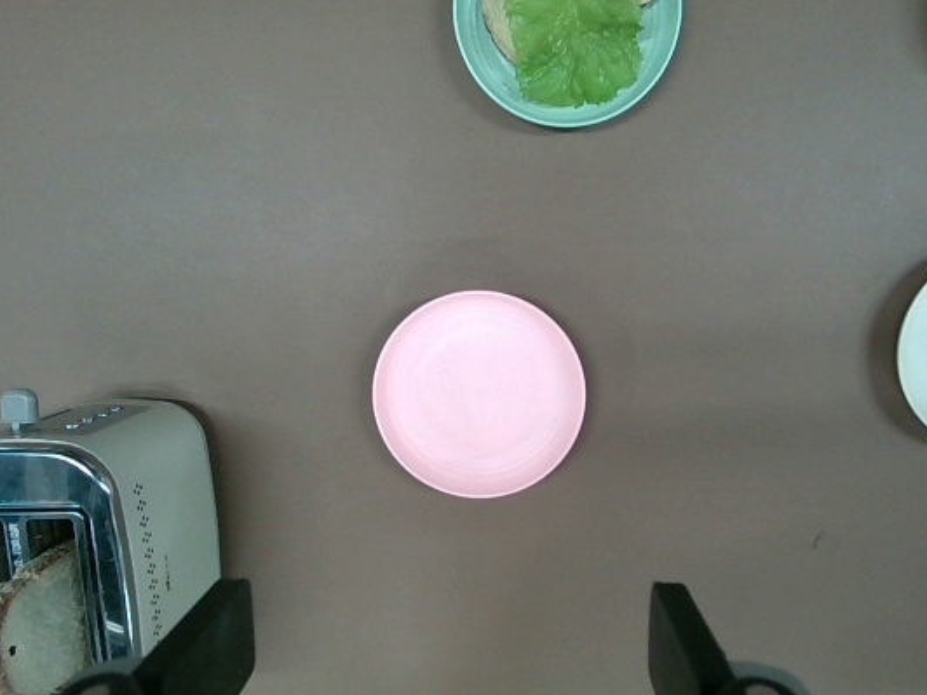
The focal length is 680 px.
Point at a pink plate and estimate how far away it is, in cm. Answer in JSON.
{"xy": [478, 387], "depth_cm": 65.6}
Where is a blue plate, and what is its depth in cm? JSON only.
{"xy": [474, 30], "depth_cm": 58.9}
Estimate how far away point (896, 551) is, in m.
0.687
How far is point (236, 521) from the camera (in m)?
0.681
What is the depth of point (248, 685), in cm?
71.0
